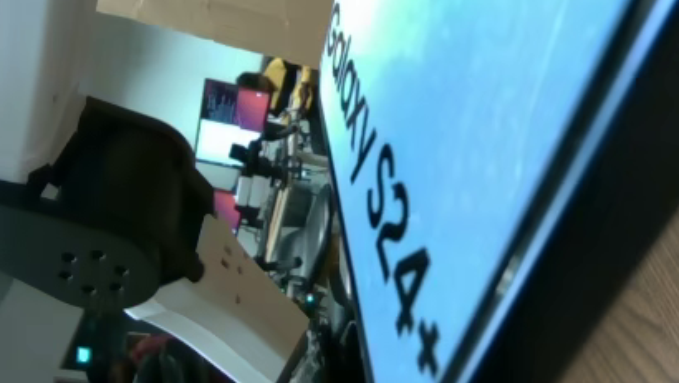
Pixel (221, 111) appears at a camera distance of 318.6 cm.
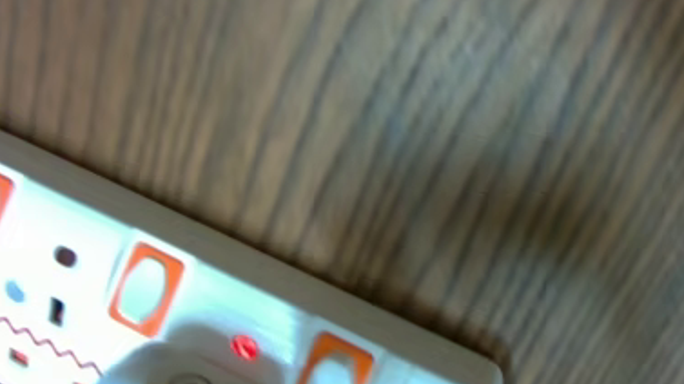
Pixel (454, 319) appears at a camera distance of 15.3 cm.
